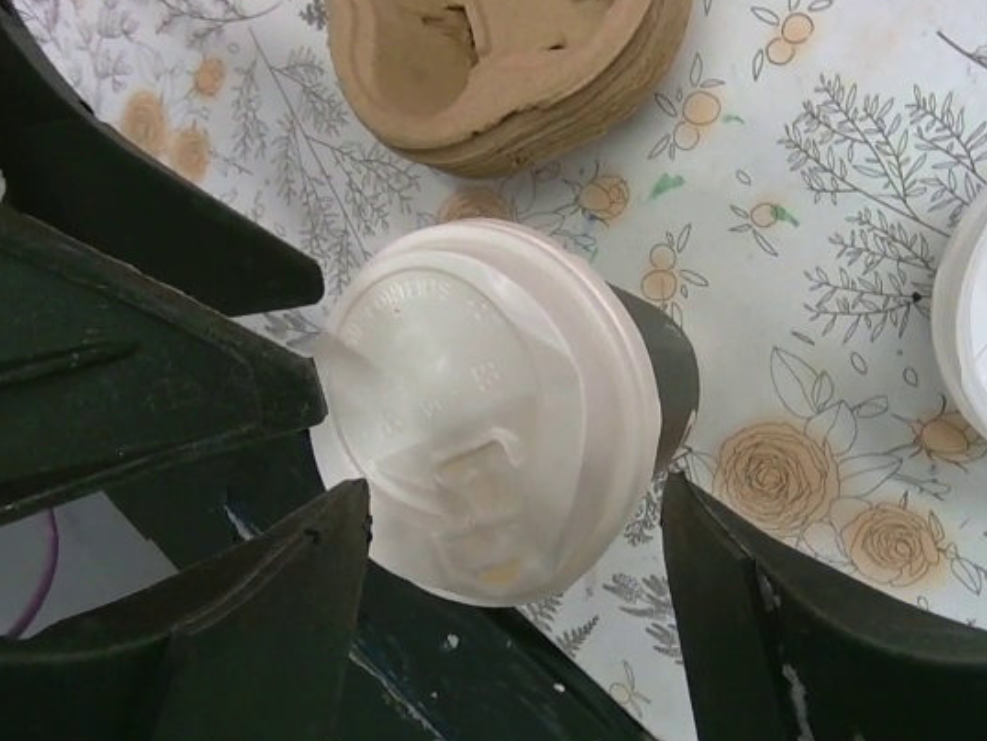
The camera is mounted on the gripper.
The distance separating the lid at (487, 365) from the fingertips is 2.9 cm.
